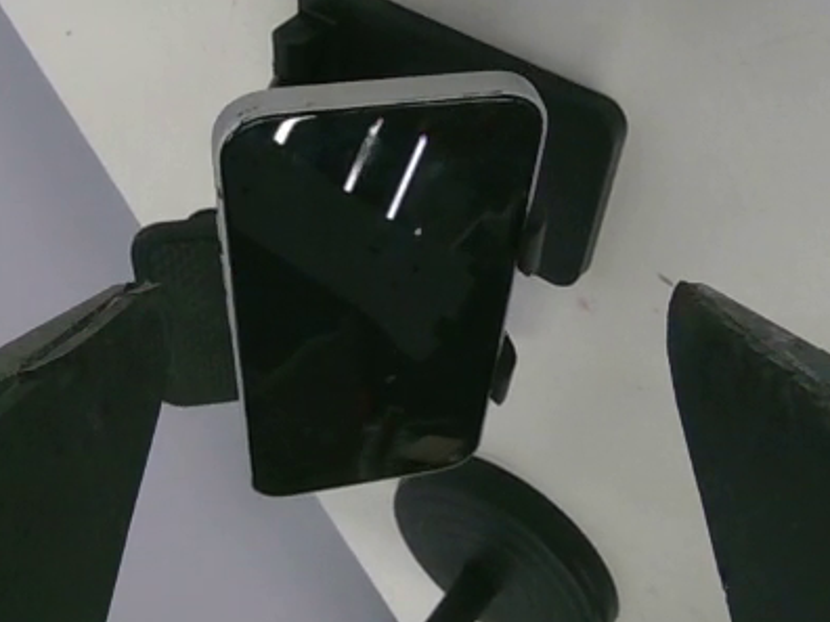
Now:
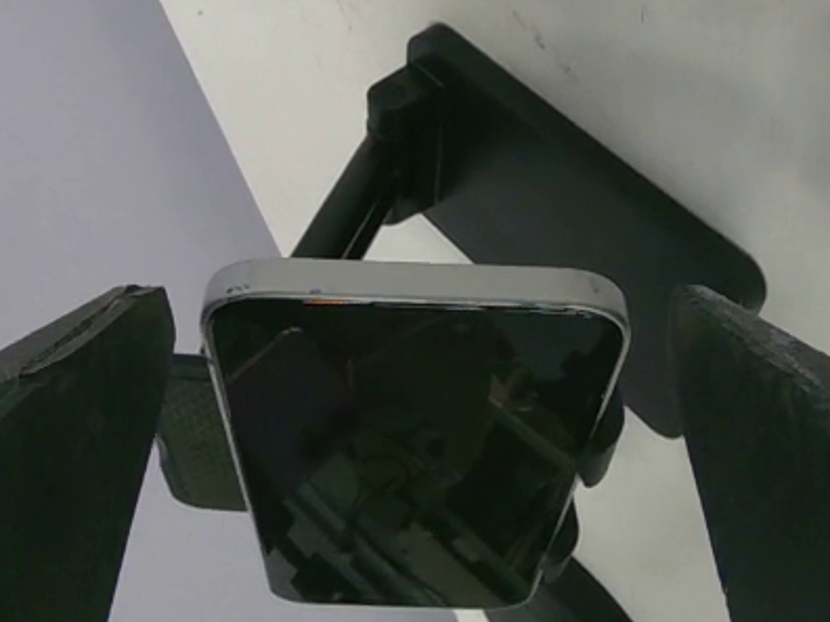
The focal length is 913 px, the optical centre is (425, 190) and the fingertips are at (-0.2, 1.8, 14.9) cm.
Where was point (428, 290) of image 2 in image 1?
[395, 94]
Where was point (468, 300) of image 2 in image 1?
[426, 98]
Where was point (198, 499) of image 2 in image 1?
[189, 396]
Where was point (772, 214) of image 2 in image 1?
[623, 58]
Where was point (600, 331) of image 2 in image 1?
[526, 119]
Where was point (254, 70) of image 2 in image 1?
[128, 74]
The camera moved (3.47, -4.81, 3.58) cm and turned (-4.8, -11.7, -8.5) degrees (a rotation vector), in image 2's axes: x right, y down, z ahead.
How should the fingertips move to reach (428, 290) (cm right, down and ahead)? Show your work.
Match in image 1: (395, 94)
Lens distortion: small
Without the rotation = (395, 94) rotated by (4.8, 11.7, 8.5) degrees = (604, 24)
Parallax in y = 24 - 290 = -266 px
Pixels from centre = 24 - 190 = -166 px
Depth = (focal length × move down - pixels from centre × move ahead) / parallax = (913 × (-4.81) - (-166) × 3.58) / (-266) = (-4391.53 - (-594.28)) / (-266) = -3797.25 / (-266) = 14.3 cm
Right of the camera = (x - centre x) × depth / focal length = (428 - 425) × 14.3 / 913 = 0.0 cm
Down from the camera = (y - centre y) × depth / focal length = (290 - 190) × 14.3 / 913 = 1.6 cm
From the fingertips = (right, down, depth) - fingertips = (0.0, 1.6, 14.3) - (-0.2, 1.8, 14.9) = (0.2, -0.2, -0.6) cm
Between the fingers? yes
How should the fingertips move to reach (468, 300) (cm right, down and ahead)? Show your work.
Match in image 1: (426, 98)
Lens distortion: small
Without the rotation = (426, 98) rotated by (4.8, 11.7, 8.5) degrees = (636, 32)
Parallax in y = 32 - 300 = -268 px
Pixels from centre = 32 - 190 = -158 px
Depth = (focal length × move down - pixels from centre × move ahead) / parallax = (913 × (-4.81) - (-158) × 3.58) / (-268) = (-4391.53 - (-565.64)) / (-268) = -3825.89 / (-268) = 14.3 cm
Right of the camera = (x - centre x) × depth / focal length = (468 - 425) × 14.3 / 913 = 0.7 cm
Down from the camera = (y - centre y) × depth / focal length = (300 - 190) × 14.3 / 913 = 1.7 cm
From the fingertips = (right, down, depth) - fingertips = (0.7, 1.7, 14.3) - (-0.2, 1.8, 14.9) = (0.9, -0.1, -0.6) cm
Between the fingers? yes
